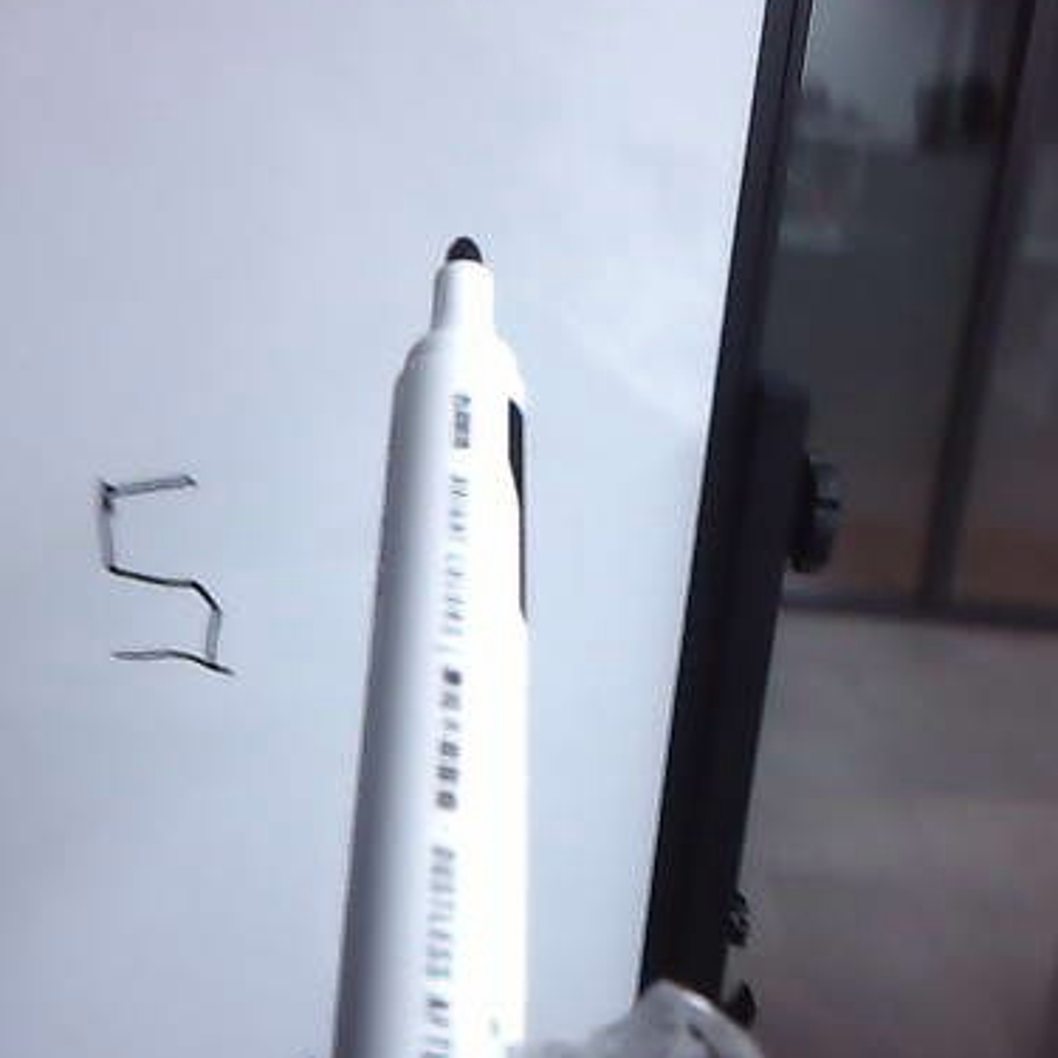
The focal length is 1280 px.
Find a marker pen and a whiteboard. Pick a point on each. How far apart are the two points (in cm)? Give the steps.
Marker pen: at (435, 904), depth ~ 9.9 cm
Whiteboard: at (35, 207), depth ~ 47.3 cm
Gap in the image plane ~ 24.5 cm
Depth gap = 47.3 - 9.9 = 37.4 cm
Straight-line distance = sqrt(gap in the image plane**2 + depth gap**2) = sqrt(24.5**2 + 37.4**2) = 44.7 cm
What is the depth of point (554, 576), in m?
0.54
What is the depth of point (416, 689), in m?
0.11
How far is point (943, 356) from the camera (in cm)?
278.9
